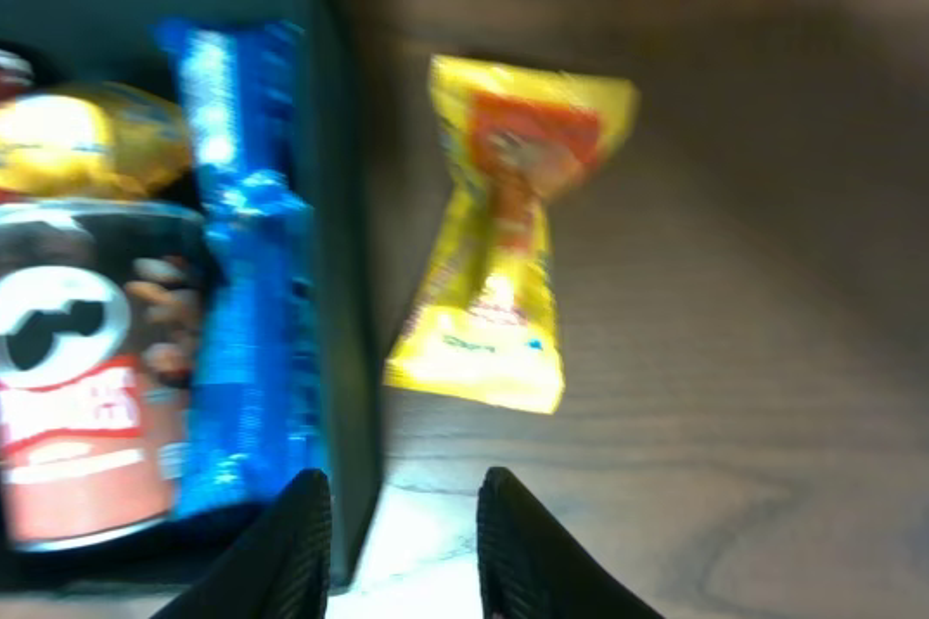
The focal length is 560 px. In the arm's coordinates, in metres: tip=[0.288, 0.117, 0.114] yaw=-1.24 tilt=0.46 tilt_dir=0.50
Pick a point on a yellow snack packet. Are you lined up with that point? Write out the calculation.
Yellow snack packet: pixel (507, 230)
Going straight down, the gripper lands at: (425, 400)
Gap right in the image ≈ 0.028 m
Gap up in the image ≈ 0.062 m
Image right, in the arm's axes = (cos(yaw), sin(yaw)) = (cos(-1.24), sin(-1.24)) = (0.325, -0.946)
Image up, in the arm's axes = (-sin(yaw), cos(yaw)) = (0.946, 0.325)
Move = gap right × image right + gap up × image up = 0.028 × (0.325, -0.946) + 0.062 × (0.946, 0.325) = (0.068, -0.006) m
New position = tip + move = (0.288, 0.117) + (0.068, -0.006) = (0.356, 0.111) m
Distance to move = √(0.068² + (-0.006)²) = 0.068 m
Lined up (within 0.02 m)? 0.068 ≥ 0.02, so no
